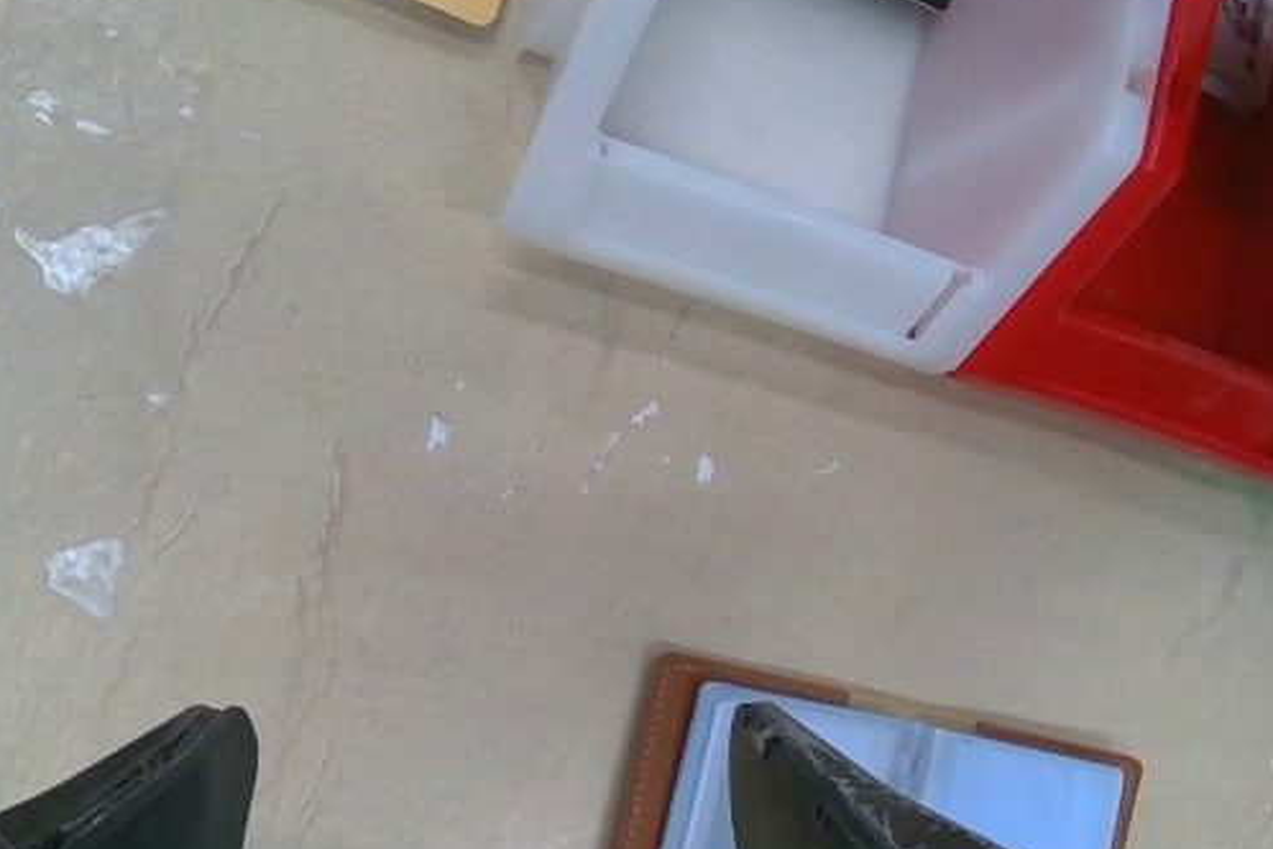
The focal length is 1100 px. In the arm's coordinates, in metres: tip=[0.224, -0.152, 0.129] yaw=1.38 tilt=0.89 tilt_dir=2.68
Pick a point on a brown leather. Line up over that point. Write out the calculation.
Brown leather: pixel (681, 673)
Where the gripper would land: (354, 656)
Offset right in the picture ≈ 0.083 m
Offset up in the picture ≈ -0.006 m
Picture right, in the arm's axes = (cos(yaw), sin(yaw)) = (cos(1.38), sin(1.38)) = (0.190, 0.982)
Picture up, in the arm's axes = (-sin(yaw), cos(yaw)) = (-0.982, 0.190)
Move = offset right × picture right + offset up × picture up = 0.083 × (0.190, 0.982) + (-0.006) × (-0.982, 0.190) = (0.022, 0.080) m
New position = tip + move = (0.224, -0.152) + (0.022, 0.080) = (0.246, -0.072) m
Length of the move = √(0.022² + 0.080²) = 0.083 m
Already lined up (within 0.02 m)? 0.083 ≥ 0.02, so no
